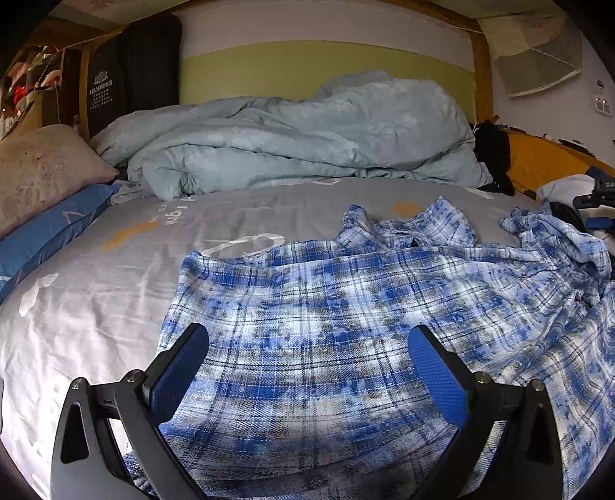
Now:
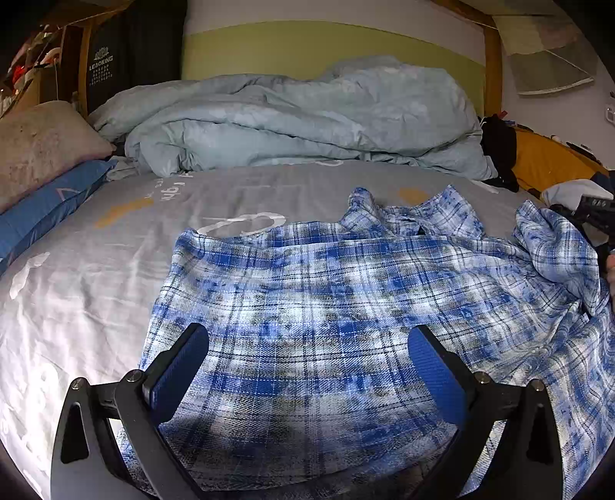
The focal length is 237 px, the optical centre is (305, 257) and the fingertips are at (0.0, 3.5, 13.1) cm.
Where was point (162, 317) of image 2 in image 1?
[171, 332]
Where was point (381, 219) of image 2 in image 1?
[376, 234]
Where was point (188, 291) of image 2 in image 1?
[194, 308]
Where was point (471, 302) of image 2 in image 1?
[463, 307]
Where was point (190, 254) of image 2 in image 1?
[196, 275]
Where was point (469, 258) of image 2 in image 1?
[461, 266]
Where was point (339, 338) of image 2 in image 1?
[335, 347]
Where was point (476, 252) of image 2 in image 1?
[468, 259]
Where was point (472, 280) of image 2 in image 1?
[463, 286]
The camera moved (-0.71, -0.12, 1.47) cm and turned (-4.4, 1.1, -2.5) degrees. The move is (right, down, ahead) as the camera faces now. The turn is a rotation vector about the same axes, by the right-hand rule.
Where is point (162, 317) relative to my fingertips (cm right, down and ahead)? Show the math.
Same point in image 1: (171, 332)
Lens distortion: too large to triangulate
Estimated depth ≈ 13.7 cm
Right of the camera ≈ -9.8 cm
Down from the camera ≈ 4.1 cm
Offset = (right, down, depth) − fingertips = (-9.8, 4.1, 13.7) − (0.0, 3.5, 13.1) = (-9.8, 0.6, 0.6) cm
Between the fingers? no
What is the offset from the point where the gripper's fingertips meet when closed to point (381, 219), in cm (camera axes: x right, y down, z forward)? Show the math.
Same point in image 1: (376, 234)
Lens distortion: small
With the camera's turn undone = (376, 234) rotated by (4.4, -1.1, 2.5) degrees = (373, 219)
Parallax in x = 373 − 381 = -8 px, too small to triangulate
Estimated depth ≈ 27.0 cm
Right of the camera ≈ 9.1 cm
Down from the camera ≈ -4.5 cm
Offset = (right, down, depth) − fingertips = (9.1, -4.5, 27.0) − (0.0, 3.5, 13.1) = (9.1, -8.0, 13.9) cm
Between the fingers? no
